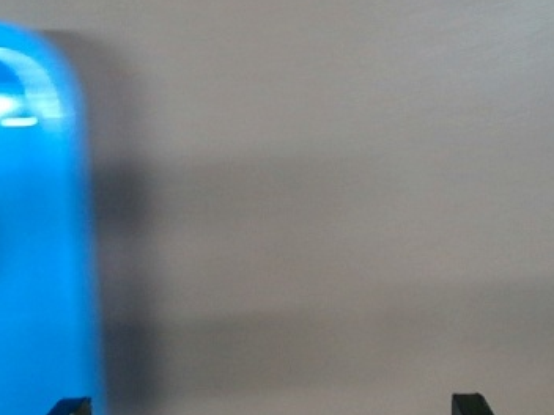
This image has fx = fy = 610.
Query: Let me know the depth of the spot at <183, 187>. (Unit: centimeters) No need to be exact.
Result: 27 cm
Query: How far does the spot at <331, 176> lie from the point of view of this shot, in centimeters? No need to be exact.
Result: 27 cm
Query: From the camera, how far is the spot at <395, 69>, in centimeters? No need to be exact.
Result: 26 cm
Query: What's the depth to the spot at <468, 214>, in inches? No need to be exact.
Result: 10 in
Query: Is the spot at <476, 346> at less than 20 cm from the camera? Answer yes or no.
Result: No
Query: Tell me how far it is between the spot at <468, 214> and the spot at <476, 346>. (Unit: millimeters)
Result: 61 mm
